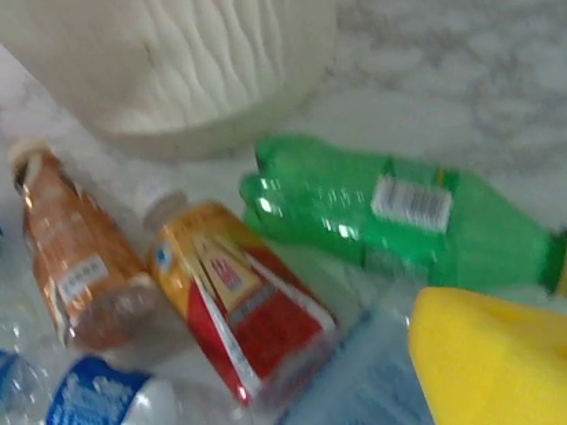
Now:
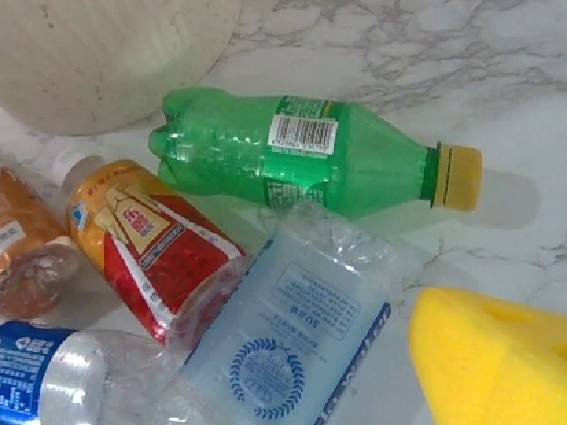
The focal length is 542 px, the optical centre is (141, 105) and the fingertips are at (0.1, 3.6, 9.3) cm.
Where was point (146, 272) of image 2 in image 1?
[233, 330]
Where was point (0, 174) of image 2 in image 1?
[81, 200]
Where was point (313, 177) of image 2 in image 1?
[419, 249]
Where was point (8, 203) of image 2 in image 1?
[90, 234]
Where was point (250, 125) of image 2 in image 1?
[352, 184]
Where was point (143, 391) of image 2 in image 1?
out of view
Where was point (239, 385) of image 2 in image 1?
out of view
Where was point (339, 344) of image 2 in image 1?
out of view
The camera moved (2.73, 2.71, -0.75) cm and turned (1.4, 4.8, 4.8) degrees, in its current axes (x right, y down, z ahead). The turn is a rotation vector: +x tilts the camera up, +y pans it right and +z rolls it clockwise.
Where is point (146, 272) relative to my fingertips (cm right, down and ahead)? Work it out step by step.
Same point in image 1: (233, 330)
Lens distortion: small
With the camera's turn undone = (233, 330) rotated by (-1.4, -4.8, -4.8) degrees = (207, 336)
Parallax in y = 336 - 272 = 64 px
Pixels from centre = 336 - 105 = 231 px
Depth = (focal length · move down - pixels from centre · move ahead) / parallax = (542 · 2.71 - 231 · (-0.75)) / 64 = (1468.82 - (-173.25)) / 64 = 1642.07 / 64 = 25.7 cm
Right of the camera = (x - centre x) · depth / focal length = (146 - 141) · 25.7 / 542 = 0.2 cm
Down from the camera = (y - centre y) · depth / focal length = (272 - 105) · 25.7 / 542 = 7.9 cm
Offset = (right, down, depth) - fingertips = (0.2, 7.9, 25.7) - (0.1, 3.6, 9.3) = (0.1, 4.3, 16.4) cm
Between the fingers? no
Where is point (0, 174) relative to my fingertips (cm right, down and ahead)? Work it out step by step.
Same point in image 1: (81, 200)
Lens distortion: small
With the camera's turn undone = (81, 200) rotated by (-1.4, -4.8, -4.8) degrees = (43, 222)
Parallax in y = 222 - 174 = 48 px
Pixels from centre = 222 - 105 = 117 px
Depth = (focal length · move down - pixels from centre · move ahead) / parallax = (542 · 2.71 - 117 · (-0.75)) / 48 = (1468.82 - (-87.75)) / 48 = 1556.57 / 48 = 32.4 cm
Right of the camera = (x - centre x) · depth / focal length = (0 - 141) · 32.4 / 542 = -8.4 cm
Down from the camera = (y - centre y) · depth / focal length = (174 - 105) · 32.4 / 542 = 4.1 cm
Offset = (right, down, depth) - fingertips = (-8.4, 4.1, 32.4) - (0.1, 3.6, 9.3) = (-8.5, 0.5, 23.1) cm
Between the fingers? no
